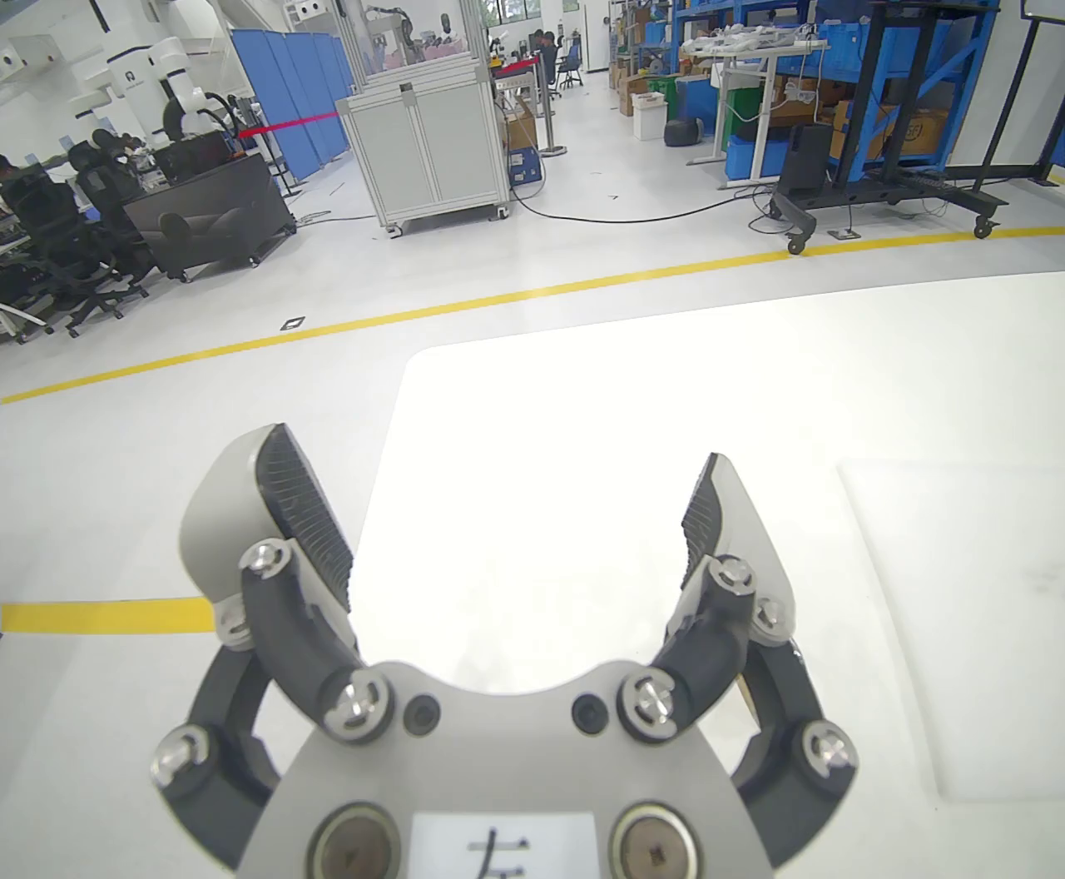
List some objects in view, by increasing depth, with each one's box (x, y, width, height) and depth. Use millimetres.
- blue plastic bin: [777, 21, 176, 61], 1861 mm
- cardboard box: [830, 101, 119, 58], 1961 mm
- green plastic bin: [724, 87, 39, 56], 2405 mm
- black office chair: [67, 142, 89, 141], 2423 mm
- white metal cabinet: [337, 0, 172, 237], 2426 mm
- blue plastic bin: [725, 135, 63, 45], 2454 mm
- cardboard box: [505, 96, 33, 56], 3025 mm
- blue plastic bin: [508, 147, 34, 39], 3157 mm
- blue plastic bin: [677, 76, 41, 57], 3253 mm
- green plastic bin: [646, 77, 32, 44], 3516 mm
- blue folding partition: [232, 29, 91, 151], 3761 mm
- cardboard box: [618, 74, 30, 43], 4076 mm
- blue plastic bin: [644, 22, 22, 23], 4096 mm
- black office chair: [557, 37, 26, 51], 5827 mm

